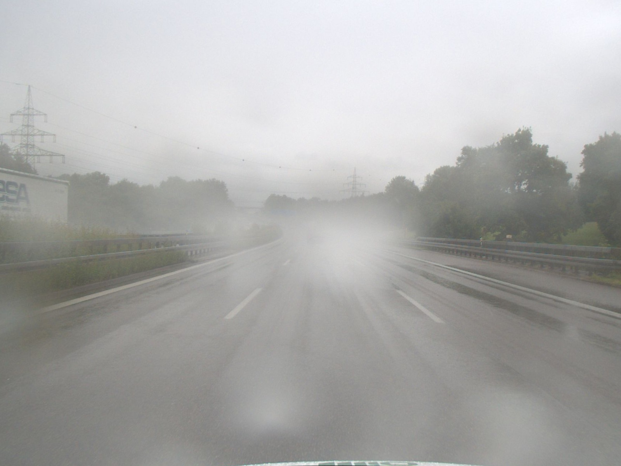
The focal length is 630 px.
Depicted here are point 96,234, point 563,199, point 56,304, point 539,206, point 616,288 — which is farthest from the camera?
point 539,206

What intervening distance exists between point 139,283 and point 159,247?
27.3 feet

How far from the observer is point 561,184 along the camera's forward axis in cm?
5227

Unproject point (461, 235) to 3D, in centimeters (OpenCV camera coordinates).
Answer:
(1474, 18, 6057)

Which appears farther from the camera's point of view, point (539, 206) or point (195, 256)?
point (539, 206)

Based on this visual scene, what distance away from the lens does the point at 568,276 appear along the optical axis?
23.2 m

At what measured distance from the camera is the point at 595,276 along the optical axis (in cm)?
2137

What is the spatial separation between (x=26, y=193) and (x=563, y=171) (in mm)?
38716

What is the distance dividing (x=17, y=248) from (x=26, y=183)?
2034cm

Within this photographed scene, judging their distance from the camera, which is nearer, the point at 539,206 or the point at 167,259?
the point at 167,259

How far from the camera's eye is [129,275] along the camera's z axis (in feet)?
68.0

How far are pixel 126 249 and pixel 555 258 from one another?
17340mm

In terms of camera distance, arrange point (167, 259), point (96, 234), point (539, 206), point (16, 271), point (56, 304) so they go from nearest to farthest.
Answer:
point (16, 271) → point (56, 304) → point (96, 234) → point (167, 259) → point (539, 206)

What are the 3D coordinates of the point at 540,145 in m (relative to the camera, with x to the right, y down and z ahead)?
(19.06, -6.96, 51.28)

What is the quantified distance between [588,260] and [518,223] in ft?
92.2

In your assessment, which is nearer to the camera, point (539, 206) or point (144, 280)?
point (144, 280)

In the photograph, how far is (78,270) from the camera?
54.5ft

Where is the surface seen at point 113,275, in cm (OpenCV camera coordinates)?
(-596, 121, 1922)

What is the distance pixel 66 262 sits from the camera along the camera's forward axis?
52.4 feet

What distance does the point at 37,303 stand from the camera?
13.6 m

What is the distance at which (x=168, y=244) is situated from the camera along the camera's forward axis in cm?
2781

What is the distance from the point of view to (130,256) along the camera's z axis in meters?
21.8

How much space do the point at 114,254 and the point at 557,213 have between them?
3968cm
